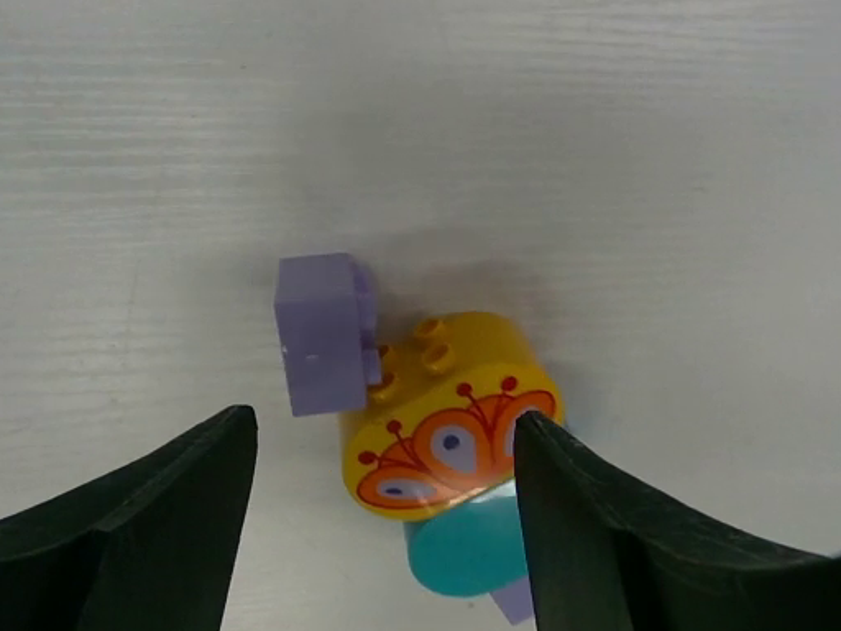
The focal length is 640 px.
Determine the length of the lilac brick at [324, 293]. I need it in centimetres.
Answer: Roughly 4.2 cm.
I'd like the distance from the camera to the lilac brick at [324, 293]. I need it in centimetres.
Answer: Around 15.5 cm.
